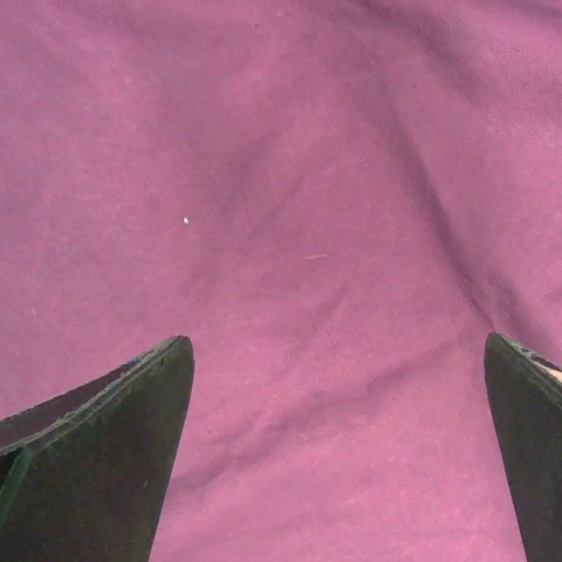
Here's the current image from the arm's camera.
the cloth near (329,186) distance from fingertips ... 11.1 centimetres
